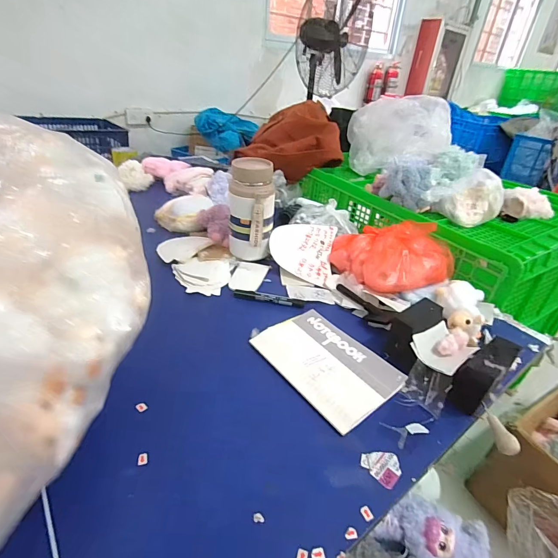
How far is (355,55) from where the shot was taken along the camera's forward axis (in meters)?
1.768

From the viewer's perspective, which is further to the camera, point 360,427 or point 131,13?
point 131,13

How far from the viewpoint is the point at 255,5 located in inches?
89.99

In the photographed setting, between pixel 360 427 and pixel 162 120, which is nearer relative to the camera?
pixel 360 427

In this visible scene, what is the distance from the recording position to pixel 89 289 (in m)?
0.352

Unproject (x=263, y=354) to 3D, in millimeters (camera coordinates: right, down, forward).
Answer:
(-24, 116, 519)

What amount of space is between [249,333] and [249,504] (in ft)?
0.813

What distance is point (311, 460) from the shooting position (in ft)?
1.303

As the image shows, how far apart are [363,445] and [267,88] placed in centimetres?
264.6

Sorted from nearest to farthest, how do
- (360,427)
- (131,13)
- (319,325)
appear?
(360,427) → (319,325) → (131,13)

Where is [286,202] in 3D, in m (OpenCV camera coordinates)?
(0.023, -0.229, 1.025)

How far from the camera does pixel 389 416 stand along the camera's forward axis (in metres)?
0.454

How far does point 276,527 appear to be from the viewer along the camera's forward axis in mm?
340

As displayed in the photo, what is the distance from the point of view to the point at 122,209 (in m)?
0.480

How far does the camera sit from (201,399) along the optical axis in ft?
1.484

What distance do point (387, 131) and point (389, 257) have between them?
1.862 feet

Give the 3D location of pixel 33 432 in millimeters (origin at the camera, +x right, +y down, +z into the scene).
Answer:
(-193, 120, 268)

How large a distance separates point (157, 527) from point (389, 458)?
0.867 ft

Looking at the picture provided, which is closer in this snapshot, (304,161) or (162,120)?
(304,161)

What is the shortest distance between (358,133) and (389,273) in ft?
2.148

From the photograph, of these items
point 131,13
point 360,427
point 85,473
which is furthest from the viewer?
point 131,13

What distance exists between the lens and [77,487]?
1.157 ft

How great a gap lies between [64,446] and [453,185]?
33.16 inches
